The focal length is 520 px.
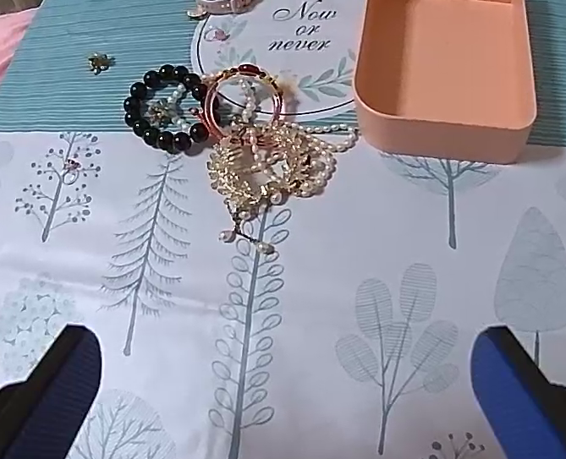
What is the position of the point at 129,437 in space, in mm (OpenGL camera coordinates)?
(-103, -142, -320)

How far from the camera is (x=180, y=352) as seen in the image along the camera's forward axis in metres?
0.339

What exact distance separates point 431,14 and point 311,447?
0.360m

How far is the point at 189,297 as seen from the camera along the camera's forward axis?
353mm

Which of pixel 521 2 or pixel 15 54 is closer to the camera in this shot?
pixel 521 2

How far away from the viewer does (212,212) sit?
377 mm

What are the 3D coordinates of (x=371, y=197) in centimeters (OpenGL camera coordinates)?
(6.2, 2.2, -35.8)

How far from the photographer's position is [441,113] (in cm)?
37.1

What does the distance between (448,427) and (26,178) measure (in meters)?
0.396

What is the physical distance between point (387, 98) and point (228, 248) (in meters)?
0.166

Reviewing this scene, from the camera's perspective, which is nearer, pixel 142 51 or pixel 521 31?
pixel 521 31

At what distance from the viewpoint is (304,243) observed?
13.93 inches

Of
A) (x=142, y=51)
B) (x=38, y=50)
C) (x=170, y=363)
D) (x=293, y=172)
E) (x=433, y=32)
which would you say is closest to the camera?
(x=170, y=363)

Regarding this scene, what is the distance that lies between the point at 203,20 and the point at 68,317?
29.9 cm

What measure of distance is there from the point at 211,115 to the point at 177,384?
0.656 feet

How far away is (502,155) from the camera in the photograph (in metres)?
0.339

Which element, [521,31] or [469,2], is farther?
[469,2]

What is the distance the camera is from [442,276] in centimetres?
32.6

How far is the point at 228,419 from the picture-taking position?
0.314m

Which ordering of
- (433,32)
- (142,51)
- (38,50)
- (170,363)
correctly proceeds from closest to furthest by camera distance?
1. (170,363)
2. (433,32)
3. (142,51)
4. (38,50)

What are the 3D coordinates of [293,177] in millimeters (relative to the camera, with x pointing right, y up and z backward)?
(7, 37, -372)

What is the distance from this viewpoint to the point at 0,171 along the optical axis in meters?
0.439

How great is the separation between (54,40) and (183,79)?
0.201 metres
